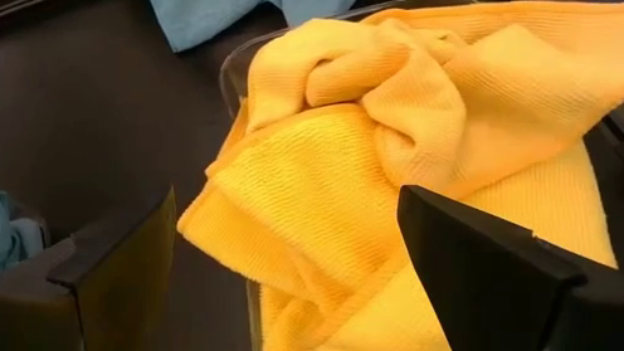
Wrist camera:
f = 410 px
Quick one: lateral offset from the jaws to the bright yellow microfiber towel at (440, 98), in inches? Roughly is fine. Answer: About 2 inches to the right.
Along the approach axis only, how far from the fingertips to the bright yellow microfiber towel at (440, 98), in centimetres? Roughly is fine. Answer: That'd be 5 centimetres.
